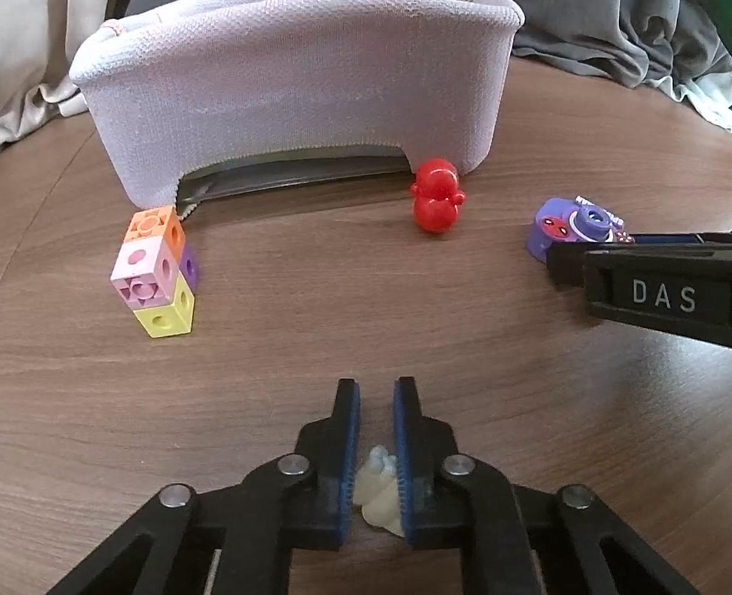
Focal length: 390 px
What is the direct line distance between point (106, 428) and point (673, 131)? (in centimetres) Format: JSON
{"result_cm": 55.8}
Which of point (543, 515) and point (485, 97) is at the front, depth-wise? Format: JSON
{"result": "point (543, 515)"}
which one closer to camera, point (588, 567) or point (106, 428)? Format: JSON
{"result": "point (588, 567)"}
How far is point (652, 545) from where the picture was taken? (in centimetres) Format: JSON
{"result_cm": 8.8}
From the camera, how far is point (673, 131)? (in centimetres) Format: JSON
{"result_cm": 31.3}
